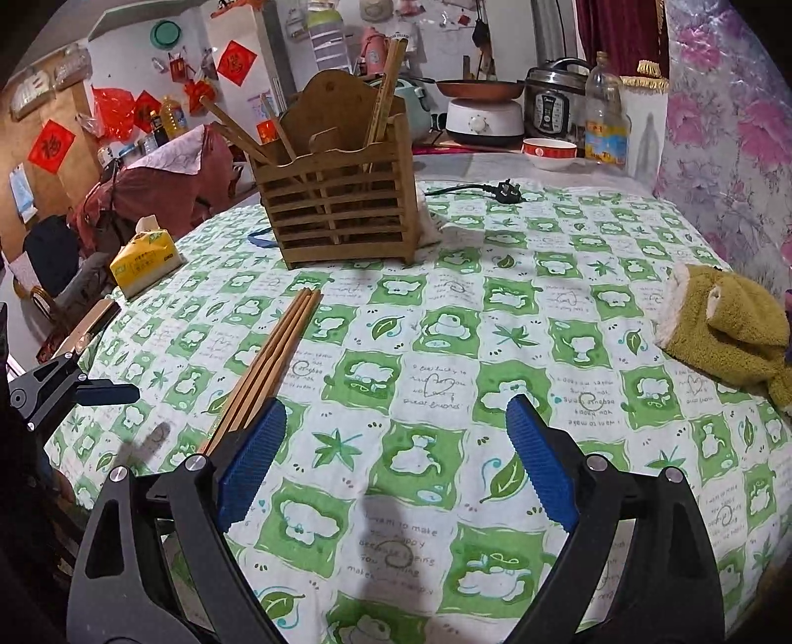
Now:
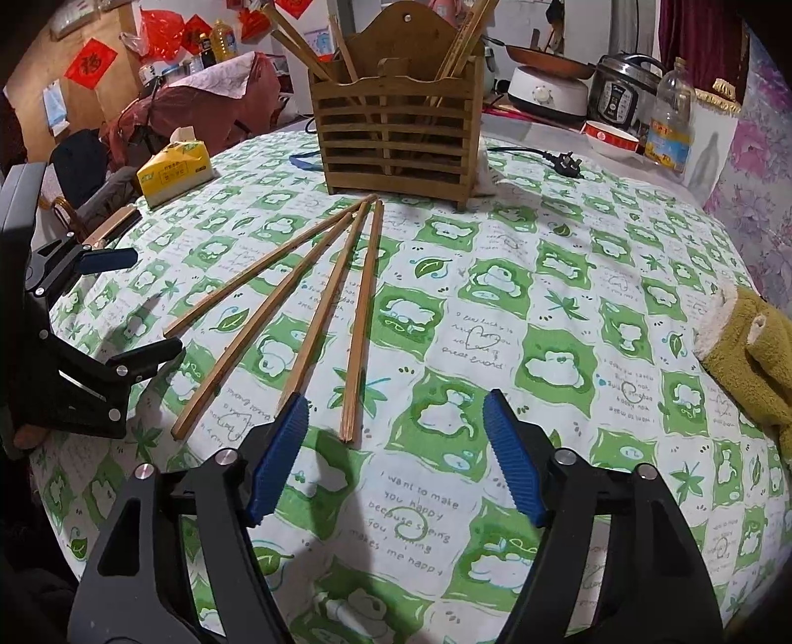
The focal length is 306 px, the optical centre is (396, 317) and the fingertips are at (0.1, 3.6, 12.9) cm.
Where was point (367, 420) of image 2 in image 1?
[347, 472]
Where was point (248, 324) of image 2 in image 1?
[233, 403]
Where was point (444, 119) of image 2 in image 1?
[378, 183]
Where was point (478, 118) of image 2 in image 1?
[410, 174]
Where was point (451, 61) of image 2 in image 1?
[374, 126]
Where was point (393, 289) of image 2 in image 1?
[355, 354]
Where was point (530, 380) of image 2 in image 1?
[487, 413]
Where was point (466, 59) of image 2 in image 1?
[385, 122]
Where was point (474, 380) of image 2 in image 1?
[435, 423]
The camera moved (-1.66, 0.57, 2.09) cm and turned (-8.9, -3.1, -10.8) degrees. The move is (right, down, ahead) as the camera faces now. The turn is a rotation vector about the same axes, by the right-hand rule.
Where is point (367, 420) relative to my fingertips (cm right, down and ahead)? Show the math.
Same point in image 1: (347, 472)
Lens distortion: too large to triangulate
Depth ≈ 13.0 cm
Right of the camera ≈ -1.3 cm
Down from the camera ≈ 4.6 cm
From the fingertips = (right, down, depth) − fingertips = (-1.3, 4.6, 13.0) − (0.1, 3.6, 12.9) = (-1.4, 1.0, 0.1) cm
Would the fingertips close on that exact spot? yes
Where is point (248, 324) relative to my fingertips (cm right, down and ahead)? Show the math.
Same point in image 1: (233, 403)
Lens distortion: too large to triangulate
Depth ≈ 16.6 cm
Right of the camera ≈ -8.8 cm
Down from the camera ≈ 0.4 cm
From the fingertips = (right, down, depth) − fingertips = (-8.8, 0.4, 16.6) − (0.1, 3.6, 12.9) = (-8.9, -3.2, 3.7) cm
Would the fingertips close on that exact spot? no
